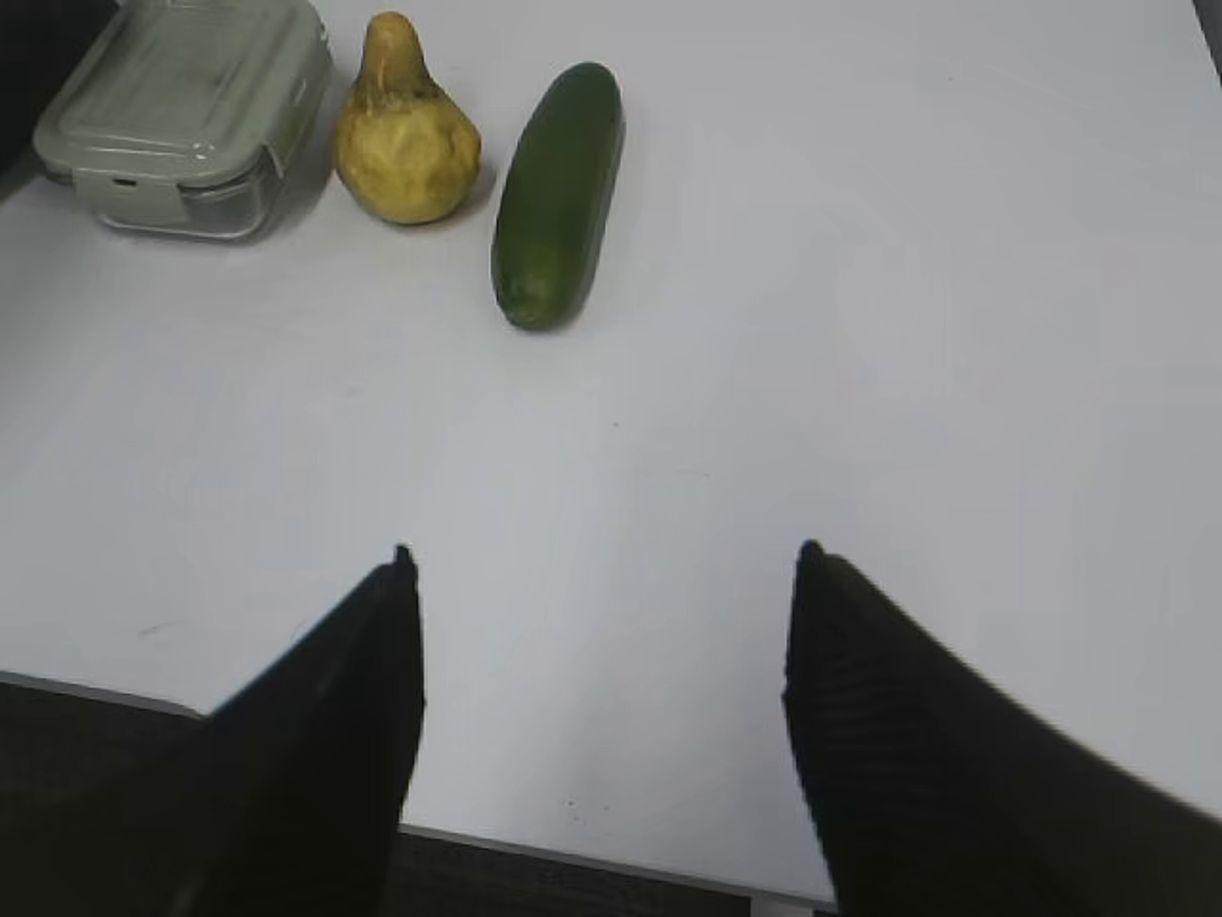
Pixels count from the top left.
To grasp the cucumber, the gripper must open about 50 mm.
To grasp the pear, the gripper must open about 60 mm.
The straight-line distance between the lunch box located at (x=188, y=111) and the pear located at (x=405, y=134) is 94 mm.
